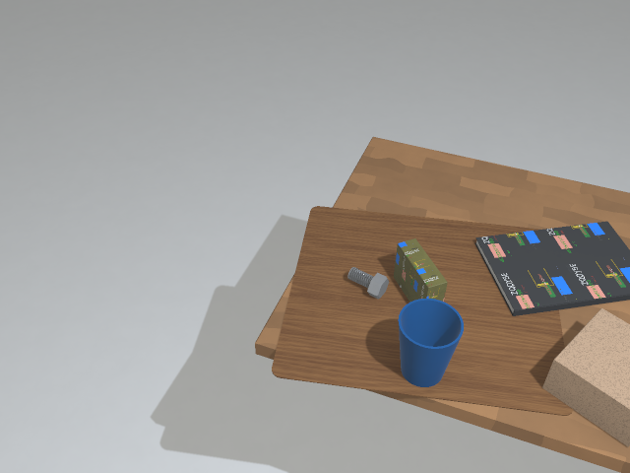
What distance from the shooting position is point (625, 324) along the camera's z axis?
0.844 meters

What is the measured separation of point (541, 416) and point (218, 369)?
106.7 centimetres

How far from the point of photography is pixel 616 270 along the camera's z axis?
3.225 feet

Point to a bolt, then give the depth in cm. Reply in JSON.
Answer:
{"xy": [370, 282], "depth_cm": 94.1}

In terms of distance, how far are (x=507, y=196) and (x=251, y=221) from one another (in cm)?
116.1

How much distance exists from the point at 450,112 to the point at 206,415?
159.7cm

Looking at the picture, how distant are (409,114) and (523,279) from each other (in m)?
1.754

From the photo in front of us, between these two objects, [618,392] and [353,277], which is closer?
[618,392]

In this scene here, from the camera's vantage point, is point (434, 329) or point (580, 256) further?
point (580, 256)

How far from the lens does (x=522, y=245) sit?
1.021 m

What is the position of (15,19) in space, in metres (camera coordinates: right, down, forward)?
(-1.468, -1.063, 3.251)

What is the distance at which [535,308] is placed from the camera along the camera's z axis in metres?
0.930

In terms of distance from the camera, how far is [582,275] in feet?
3.200

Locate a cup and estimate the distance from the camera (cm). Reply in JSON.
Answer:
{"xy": [431, 331], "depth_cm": 85.6}

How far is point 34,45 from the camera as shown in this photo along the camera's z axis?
304.8 centimetres

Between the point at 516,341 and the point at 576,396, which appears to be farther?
the point at 516,341

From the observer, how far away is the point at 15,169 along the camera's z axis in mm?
2358

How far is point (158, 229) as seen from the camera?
2132 mm

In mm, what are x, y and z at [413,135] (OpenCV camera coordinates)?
(377, -384, 2529)
